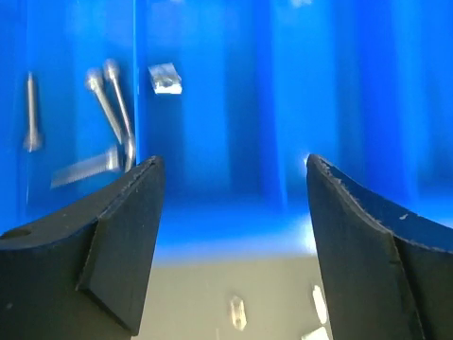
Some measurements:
Q: In which direction, right or left, would the screw at pixel <110, 68> travel across the frame if it were taken away from the middle?
A. right B. left
A: B
Q: Pushing it toward the image centre, which direction does the blue tray at pixel <343, 26> go: left or right?
A. left B. right
A: A
Q: Which edge of the image, right or left, is the screw at pixel <110, 68> closer to than the gripper is?
A. left B. right
A: A
